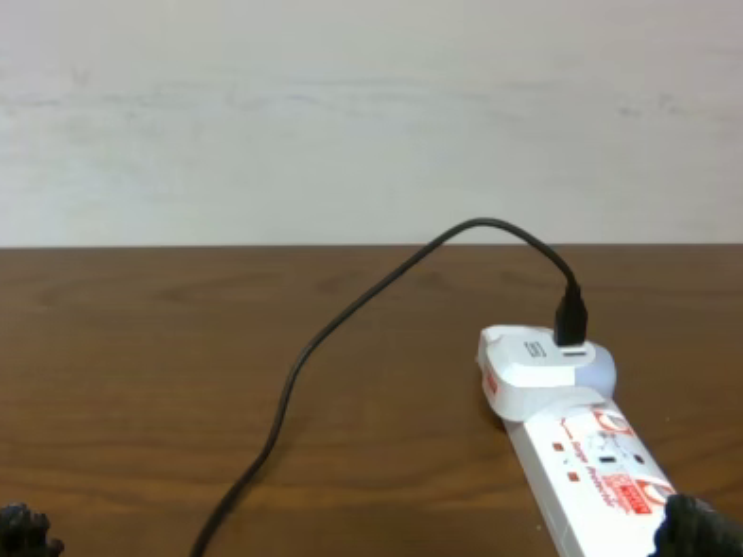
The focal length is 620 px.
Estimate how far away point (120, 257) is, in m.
0.590
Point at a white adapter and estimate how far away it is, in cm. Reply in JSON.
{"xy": [600, 484], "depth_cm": 30.1}
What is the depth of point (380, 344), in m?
0.451
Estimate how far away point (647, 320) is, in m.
0.486
